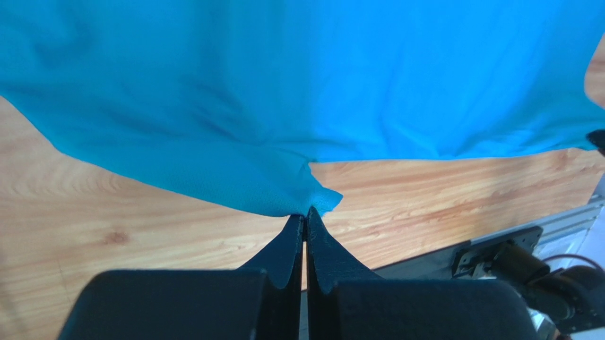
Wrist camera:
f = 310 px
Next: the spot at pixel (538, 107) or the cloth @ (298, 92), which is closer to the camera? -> the cloth @ (298, 92)
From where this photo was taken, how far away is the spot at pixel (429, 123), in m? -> 0.315 m
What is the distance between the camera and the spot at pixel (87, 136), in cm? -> 19.5 cm
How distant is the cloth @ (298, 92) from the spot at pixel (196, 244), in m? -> 0.157 m
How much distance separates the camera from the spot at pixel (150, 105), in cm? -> 20.6 cm
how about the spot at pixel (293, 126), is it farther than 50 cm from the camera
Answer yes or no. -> no
